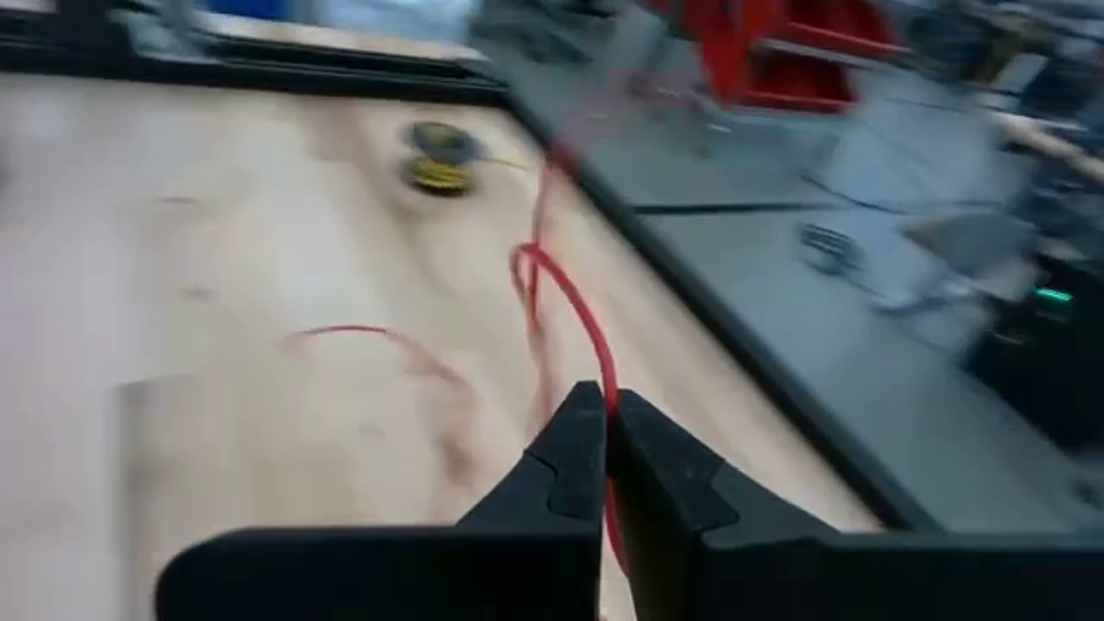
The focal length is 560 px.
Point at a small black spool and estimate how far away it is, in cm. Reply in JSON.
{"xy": [435, 171], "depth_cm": 45.8}
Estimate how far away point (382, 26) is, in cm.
147.3
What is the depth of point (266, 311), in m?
0.317
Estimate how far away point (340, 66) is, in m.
0.556
